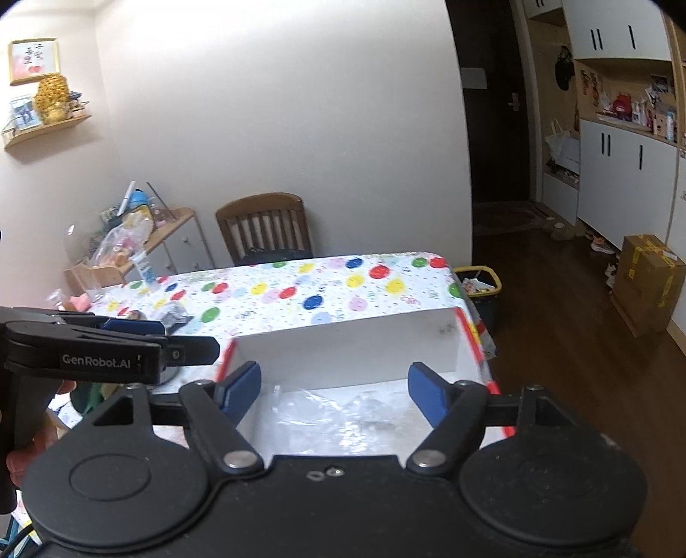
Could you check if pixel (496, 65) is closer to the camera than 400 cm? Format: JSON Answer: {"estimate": true}
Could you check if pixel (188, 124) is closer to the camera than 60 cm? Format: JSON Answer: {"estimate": false}
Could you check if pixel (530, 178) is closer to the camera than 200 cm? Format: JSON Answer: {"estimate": false}
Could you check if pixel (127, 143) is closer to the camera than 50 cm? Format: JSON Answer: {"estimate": false}
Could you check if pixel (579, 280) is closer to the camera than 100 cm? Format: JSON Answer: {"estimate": false}
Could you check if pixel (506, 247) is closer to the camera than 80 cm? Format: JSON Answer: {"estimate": false}
